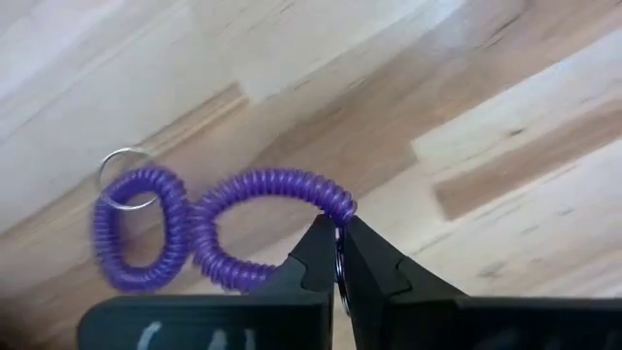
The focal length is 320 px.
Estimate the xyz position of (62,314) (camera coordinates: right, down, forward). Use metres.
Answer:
(-0.125, 0.068, 0.155)

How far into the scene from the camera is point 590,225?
0.156 meters

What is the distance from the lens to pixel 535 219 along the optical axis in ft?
0.500

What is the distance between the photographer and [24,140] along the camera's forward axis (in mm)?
125

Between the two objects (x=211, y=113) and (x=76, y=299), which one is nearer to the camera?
(x=211, y=113)

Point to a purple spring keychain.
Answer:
(224,233)

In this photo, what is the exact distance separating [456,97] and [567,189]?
0.075 meters

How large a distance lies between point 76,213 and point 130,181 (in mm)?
33

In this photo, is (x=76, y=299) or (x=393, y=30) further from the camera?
(x=76, y=299)

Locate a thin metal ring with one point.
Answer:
(338, 277)

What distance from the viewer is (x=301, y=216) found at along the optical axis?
14.1cm

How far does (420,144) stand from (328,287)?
0.306ft

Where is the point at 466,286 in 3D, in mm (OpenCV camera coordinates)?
(80, 57, 164)

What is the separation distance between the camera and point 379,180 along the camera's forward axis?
14.0 centimetres

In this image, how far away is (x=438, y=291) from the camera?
0.060 meters

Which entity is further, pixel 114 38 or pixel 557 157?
pixel 557 157

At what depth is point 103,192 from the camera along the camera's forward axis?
0.133 meters

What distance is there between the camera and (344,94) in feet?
0.414

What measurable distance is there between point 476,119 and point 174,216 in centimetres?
13.2
